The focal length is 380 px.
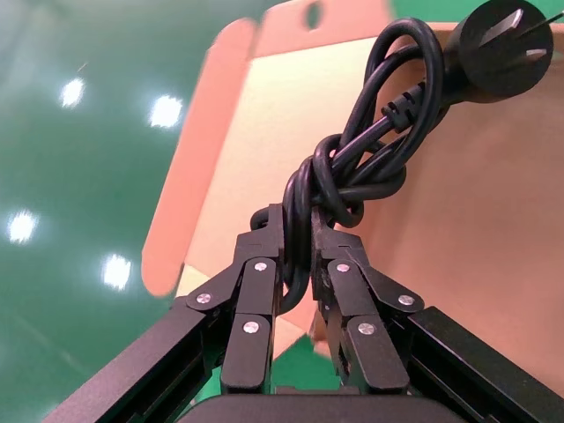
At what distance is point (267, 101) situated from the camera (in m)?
0.380

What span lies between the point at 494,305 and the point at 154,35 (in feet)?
1.525

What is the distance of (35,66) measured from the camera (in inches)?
23.07

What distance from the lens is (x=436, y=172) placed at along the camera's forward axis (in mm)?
300

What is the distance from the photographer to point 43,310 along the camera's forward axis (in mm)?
493

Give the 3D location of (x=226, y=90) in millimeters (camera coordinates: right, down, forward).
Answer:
(-58, -128, 405)

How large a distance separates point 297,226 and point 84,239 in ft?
1.340

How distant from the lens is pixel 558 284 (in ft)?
0.833

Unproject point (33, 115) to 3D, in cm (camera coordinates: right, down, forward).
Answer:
(-37.4, -14.4, 56.8)

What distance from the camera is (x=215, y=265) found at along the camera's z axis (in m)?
0.380

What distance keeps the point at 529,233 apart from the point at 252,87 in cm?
27.6

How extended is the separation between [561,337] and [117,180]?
0.456 m

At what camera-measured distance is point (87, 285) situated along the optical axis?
0.461 m

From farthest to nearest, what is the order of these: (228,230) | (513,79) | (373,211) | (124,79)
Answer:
1. (124,79)
2. (228,230)
3. (373,211)
4. (513,79)

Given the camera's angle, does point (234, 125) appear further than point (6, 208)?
No

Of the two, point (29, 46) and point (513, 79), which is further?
point (29, 46)

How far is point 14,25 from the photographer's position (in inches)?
24.91

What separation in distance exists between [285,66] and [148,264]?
25.5cm

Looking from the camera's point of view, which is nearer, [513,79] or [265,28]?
[513,79]

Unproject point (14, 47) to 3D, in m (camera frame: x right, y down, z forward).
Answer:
(-0.442, -0.272, 0.623)

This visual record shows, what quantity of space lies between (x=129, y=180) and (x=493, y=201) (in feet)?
1.250

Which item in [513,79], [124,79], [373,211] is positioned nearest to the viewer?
[513,79]

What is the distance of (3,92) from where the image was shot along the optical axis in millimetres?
617
